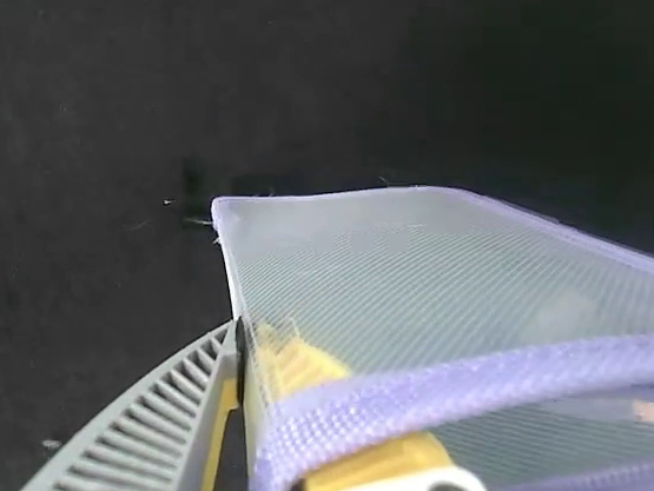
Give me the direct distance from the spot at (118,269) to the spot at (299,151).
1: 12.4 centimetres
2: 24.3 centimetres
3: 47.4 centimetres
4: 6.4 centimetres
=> 1
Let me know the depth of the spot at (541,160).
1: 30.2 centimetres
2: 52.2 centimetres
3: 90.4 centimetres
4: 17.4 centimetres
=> 1
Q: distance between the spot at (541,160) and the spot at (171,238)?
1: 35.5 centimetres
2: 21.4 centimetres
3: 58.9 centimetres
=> 2
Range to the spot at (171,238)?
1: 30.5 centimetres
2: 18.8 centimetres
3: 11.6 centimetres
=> 1
